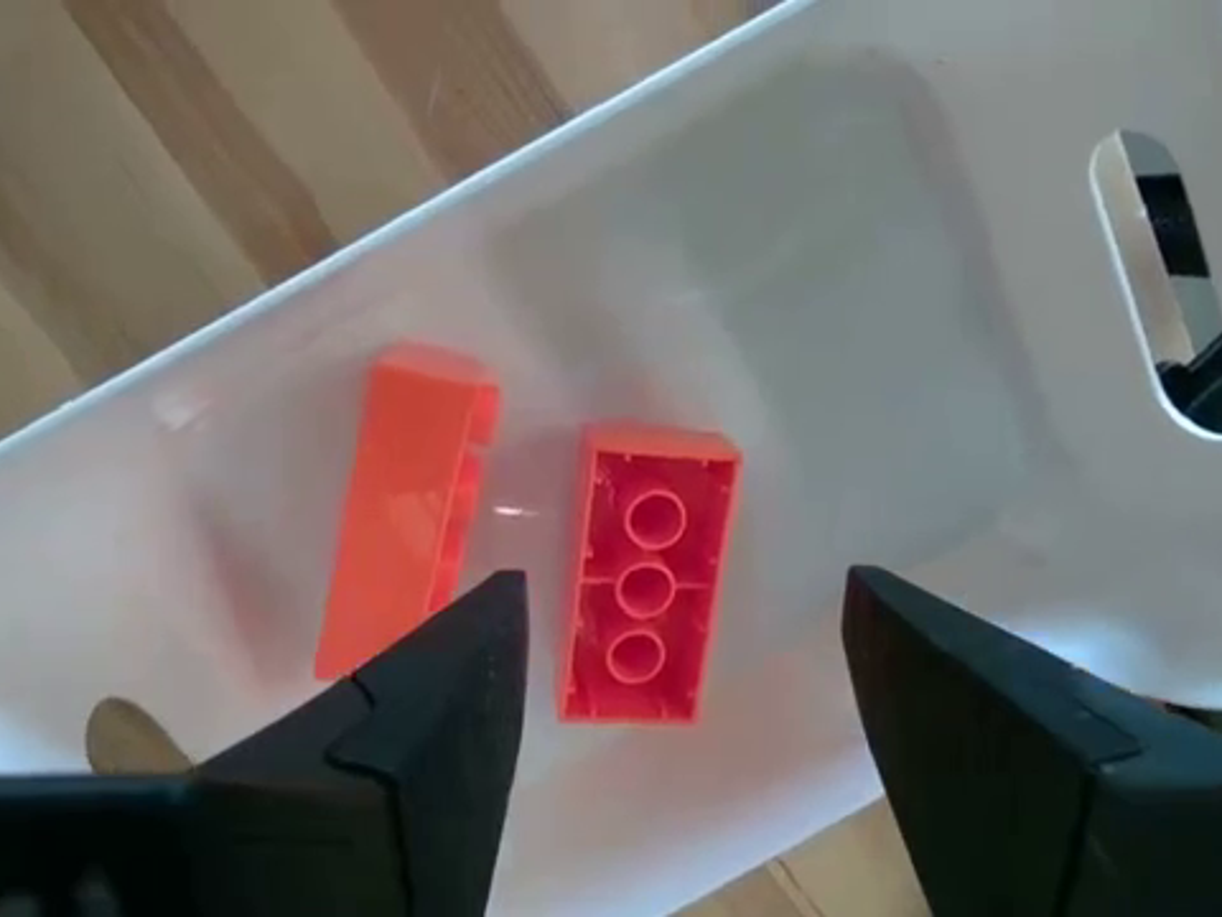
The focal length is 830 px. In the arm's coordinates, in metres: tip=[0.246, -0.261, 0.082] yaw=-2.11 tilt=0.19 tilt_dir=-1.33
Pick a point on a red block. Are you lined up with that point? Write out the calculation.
Red block: pixel (660, 469)
Where the gripper would land: (625, 479)
Gap right in the picture ~ 0.008 m
Gap up in the picture ~ 0.001 m
Picture right, in the arm's axes = (cos(yaw), sin(yaw)) = (cos(-2.11), sin(-2.11)) = (-0.513, -0.858)
Picture up, in the arm's axes = (-sin(yaw), cos(yaw)) = (0.858, -0.513)
Move = gap right * picture right + gap up * picture up = 0.008 * (-0.513, -0.858) + 0.001 * (0.858, -0.513) = (-0.003, -0.007) m
Goal = tip + move = (0.246, -0.261) + (-0.003, -0.007) = (0.243, -0.268) m
Distance to move = sqrt((-0.003)**2 + (-0.007)**2) = 0.008 m
Lined up (within 0.02 m)? 0.008 < 0.02, so yes
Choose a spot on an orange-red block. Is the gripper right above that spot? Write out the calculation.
Orange-red block: pixel (434, 393)
Where the gripper would land: (625, 479)
Gap right in the picture ~ -0.037 m
Gap up in the picture ~ 0.020 m
Picture right, in the arm's axes = (cos(yaw), sin(yaw)) = (cos(-2.11), sin(-2.11)) = (-0.513, -0.858)
Picture up, in the arm's axes = (-sin(yaw), cos(yaw)) = (0.858, -0.513)
Move = gap right * picture right + gap up * picture up = -0.037 * (-0.513, -0.858) + 0.020 * (0.858, -0.513) = (0.036, 0.021) m
Goal = tip + move = (0.246, -0.261) + (0.036, 0.021) = (0.282, -0.240) m
Distance to move = sqrt(0.036**2 + 0.021**2) = 0.042 m
Lined up (within 0.02 m)? 0.042 >= 0.02, so no
